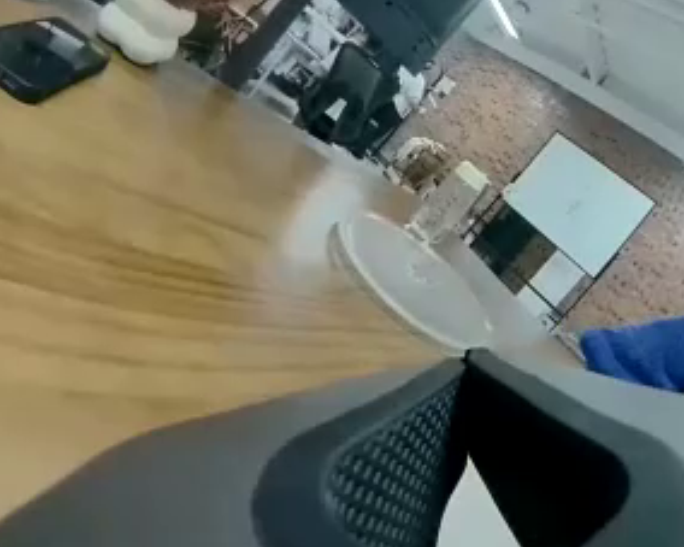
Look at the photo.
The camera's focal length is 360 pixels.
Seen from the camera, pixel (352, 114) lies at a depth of 250 cm.
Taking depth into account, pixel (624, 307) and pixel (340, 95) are 346 cm apart.
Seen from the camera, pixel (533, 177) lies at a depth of 311 cm.
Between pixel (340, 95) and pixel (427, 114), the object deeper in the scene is pixel (427, 114).
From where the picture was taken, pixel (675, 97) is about 239 cm away.
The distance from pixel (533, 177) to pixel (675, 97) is 190 cm.
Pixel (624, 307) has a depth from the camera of 307 cm.
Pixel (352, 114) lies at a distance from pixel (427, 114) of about 251 cm.
